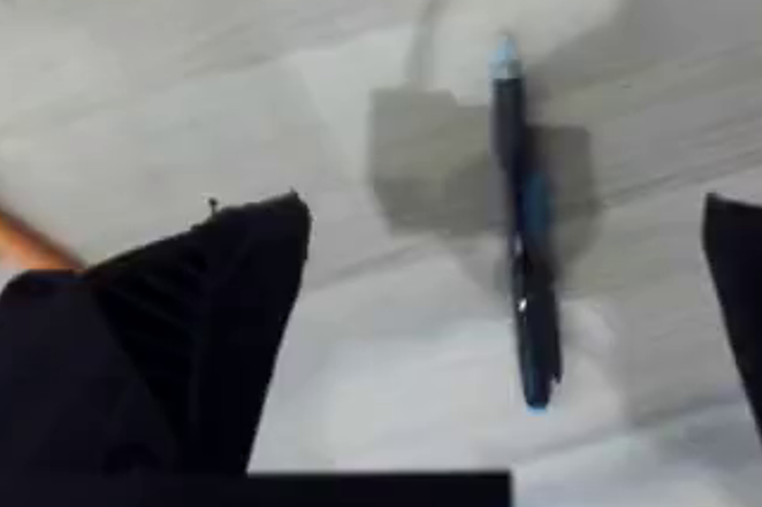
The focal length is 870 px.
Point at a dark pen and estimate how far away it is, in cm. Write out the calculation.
Position in the image: (527, 191)
Edges: (506, 36), (548, 400)
Apparent span = √((548 - 506)² + (400 - 36)²) = 366 px
True span ≈ 14.1 cm
Distance = focal length · true span / apparent span = 870 · 14.1 / 366 = 33.5 cm
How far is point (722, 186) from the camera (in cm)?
32.9
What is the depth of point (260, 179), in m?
0.339
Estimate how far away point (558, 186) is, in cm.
33.2
